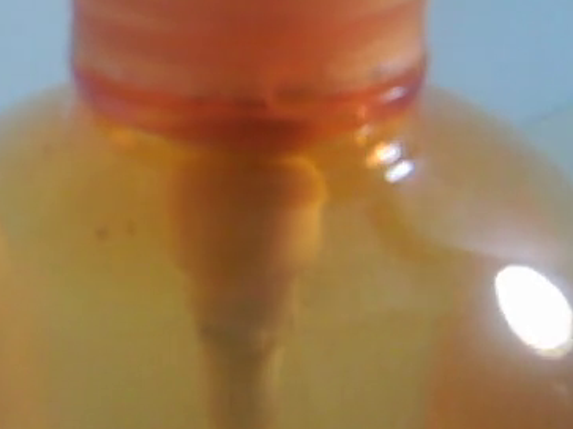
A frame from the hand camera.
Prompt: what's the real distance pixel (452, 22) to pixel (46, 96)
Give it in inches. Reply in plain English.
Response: Roughly 9.9 in in a straight line.

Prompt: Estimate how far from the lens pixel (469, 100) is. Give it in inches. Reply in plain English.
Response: The depth is 20.8 in.

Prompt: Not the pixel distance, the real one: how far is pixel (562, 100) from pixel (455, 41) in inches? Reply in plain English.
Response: Roughly 4.7 in.

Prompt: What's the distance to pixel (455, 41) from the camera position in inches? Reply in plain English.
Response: Maybe 19.5 in.

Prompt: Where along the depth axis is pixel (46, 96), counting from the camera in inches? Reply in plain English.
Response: It's roughly 16.1 in from the lens.

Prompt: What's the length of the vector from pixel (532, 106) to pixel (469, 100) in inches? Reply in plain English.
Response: Best guess: 2.4 in.

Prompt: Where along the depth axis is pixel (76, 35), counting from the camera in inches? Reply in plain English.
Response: Roughly 16.2 in.

